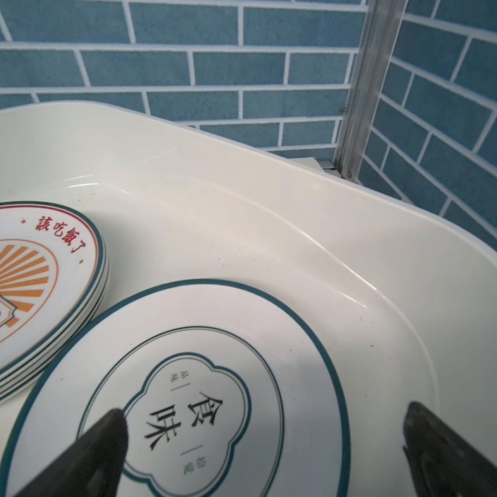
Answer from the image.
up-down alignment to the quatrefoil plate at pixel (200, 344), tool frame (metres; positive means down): 0.06
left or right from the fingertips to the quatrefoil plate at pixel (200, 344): left
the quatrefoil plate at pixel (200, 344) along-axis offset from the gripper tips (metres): 0.09
